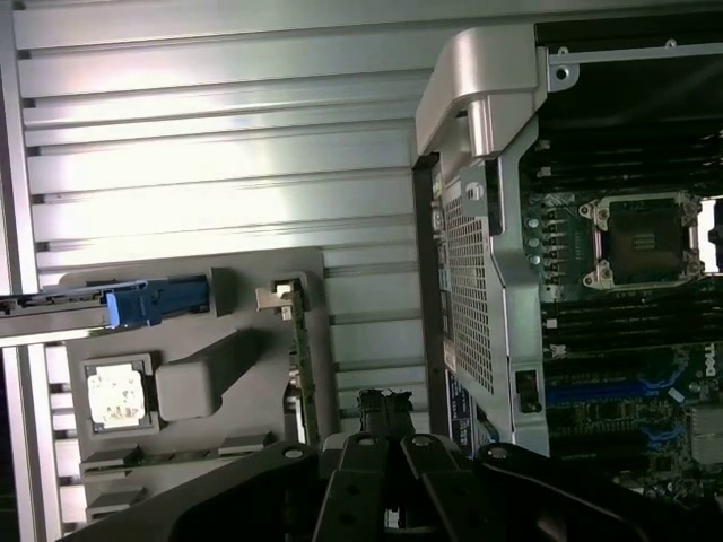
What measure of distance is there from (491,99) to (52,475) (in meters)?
0.439

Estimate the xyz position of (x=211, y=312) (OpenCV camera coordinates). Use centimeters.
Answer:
(-10.8, 2.6, 32.3)

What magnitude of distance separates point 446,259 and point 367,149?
11.5 centimetres

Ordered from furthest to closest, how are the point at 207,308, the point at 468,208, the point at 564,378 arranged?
the point at 564,378
the point at 207,308
the point at 468,208

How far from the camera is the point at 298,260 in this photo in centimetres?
36.2

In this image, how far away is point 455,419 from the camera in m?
0.354

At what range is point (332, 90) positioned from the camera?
1.182ft

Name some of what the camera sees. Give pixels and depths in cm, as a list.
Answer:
- CPU socket [637,237]: 34.7 cm
- gpu [299,366]: 28.4 cm

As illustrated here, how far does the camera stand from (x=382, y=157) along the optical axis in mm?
362

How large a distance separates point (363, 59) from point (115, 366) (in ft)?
1.033

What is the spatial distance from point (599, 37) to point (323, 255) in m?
0.235

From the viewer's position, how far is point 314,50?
1.177ft

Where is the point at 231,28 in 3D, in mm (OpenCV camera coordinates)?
(-105, -202, 358)

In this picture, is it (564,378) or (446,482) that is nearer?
(446,482)

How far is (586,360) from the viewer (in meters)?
0.348

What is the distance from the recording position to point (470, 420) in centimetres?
35.3

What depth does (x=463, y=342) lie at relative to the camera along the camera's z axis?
0.934 feet

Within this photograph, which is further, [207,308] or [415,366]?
[415,366]
